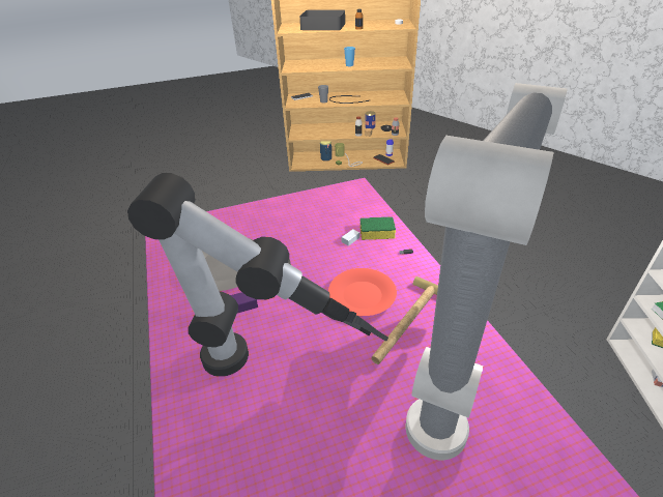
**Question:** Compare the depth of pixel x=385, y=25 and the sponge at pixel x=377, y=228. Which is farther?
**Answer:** pixel x=385, y=25

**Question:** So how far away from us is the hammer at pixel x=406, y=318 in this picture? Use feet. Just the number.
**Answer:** 3.6

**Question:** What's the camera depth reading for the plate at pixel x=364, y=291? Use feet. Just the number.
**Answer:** 4.0

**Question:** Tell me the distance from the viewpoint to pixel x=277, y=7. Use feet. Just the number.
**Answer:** 8.5

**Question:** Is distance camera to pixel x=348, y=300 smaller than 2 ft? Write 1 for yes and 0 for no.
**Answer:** 0

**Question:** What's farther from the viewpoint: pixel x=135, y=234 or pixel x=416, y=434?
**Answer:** pixel x=135, y=234

